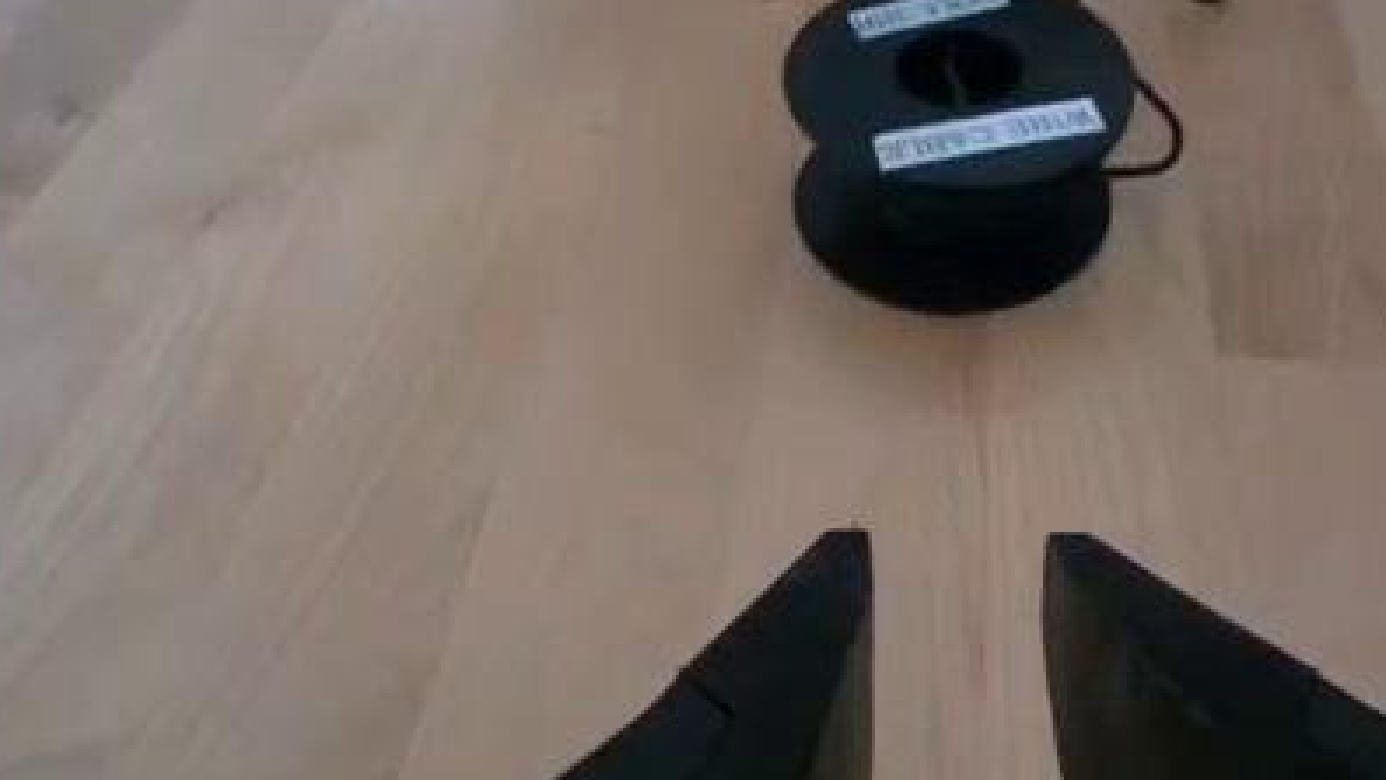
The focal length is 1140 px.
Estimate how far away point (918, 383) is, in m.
0.213
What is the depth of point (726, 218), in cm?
24.3
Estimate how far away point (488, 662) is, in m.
0.180
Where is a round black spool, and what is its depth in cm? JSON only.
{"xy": [953, 236], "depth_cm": 22.0}
